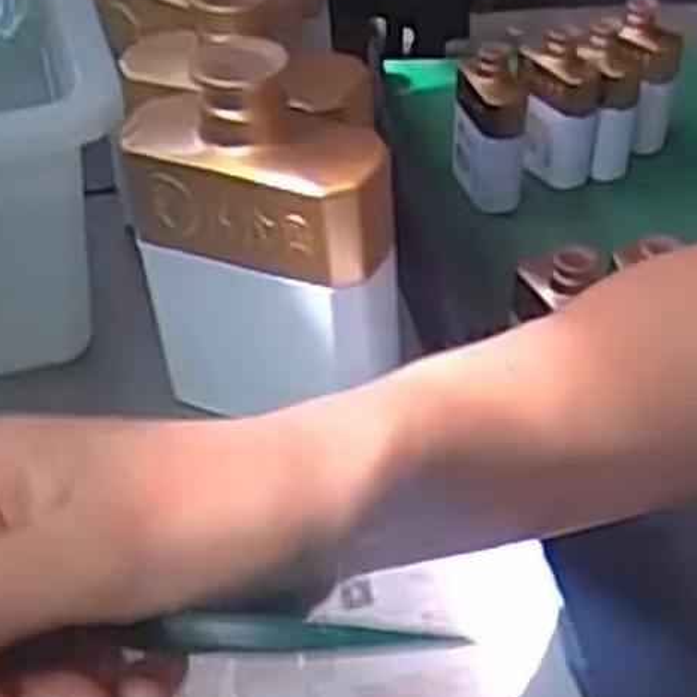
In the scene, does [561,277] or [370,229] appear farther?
[561,277]

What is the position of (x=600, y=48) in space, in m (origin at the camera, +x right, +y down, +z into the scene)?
(0.296, -0.347, 1.363)

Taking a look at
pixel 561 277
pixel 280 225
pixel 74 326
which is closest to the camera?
pixel 280 225

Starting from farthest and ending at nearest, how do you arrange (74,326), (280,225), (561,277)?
(561,277) > (74,326) > (280,225)

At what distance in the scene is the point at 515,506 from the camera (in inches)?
12.34

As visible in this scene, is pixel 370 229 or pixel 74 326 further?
pixel 74 326

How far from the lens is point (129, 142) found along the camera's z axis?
18.98 inches

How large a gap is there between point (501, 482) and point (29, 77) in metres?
0.402

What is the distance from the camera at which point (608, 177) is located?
1.474 metres

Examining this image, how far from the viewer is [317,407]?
0.275 meters

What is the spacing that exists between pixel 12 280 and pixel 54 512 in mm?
324

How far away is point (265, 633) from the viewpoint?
23.0 centimetres

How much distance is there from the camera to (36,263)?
542 mm

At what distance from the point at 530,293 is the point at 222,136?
57.4cm

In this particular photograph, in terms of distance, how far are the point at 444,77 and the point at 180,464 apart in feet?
4.959

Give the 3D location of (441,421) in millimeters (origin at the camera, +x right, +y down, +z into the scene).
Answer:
(23, 18, 281)

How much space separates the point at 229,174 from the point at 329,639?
10.31 inches

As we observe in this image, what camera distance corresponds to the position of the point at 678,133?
1.499 meters

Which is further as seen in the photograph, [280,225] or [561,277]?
[561,277]

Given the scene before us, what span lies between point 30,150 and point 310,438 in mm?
272

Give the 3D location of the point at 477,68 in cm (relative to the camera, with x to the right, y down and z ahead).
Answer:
(14.6, -30.8, 130.4)

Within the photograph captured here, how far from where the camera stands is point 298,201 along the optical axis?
1.470 feet

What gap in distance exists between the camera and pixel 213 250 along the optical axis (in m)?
0.483
